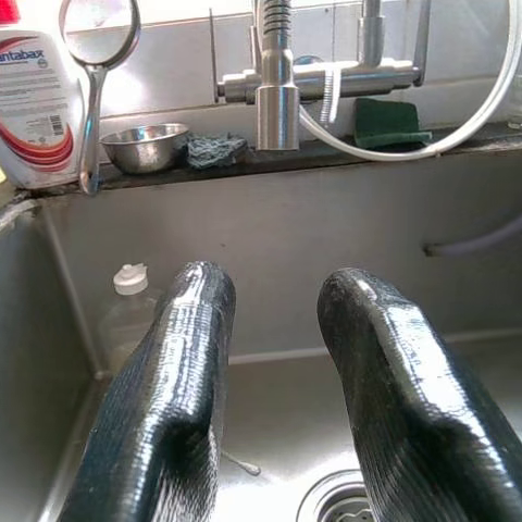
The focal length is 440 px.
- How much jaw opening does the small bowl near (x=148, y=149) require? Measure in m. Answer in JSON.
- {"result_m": 0.073}
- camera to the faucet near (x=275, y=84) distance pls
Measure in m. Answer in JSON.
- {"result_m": 0.222}
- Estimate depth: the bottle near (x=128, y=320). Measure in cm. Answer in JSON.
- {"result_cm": 40.1}
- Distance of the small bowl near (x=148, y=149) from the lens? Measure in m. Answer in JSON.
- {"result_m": 0.400}
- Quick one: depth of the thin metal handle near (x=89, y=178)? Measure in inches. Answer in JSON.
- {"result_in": 16.0}
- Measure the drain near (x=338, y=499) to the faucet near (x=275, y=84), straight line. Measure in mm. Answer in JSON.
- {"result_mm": 333}
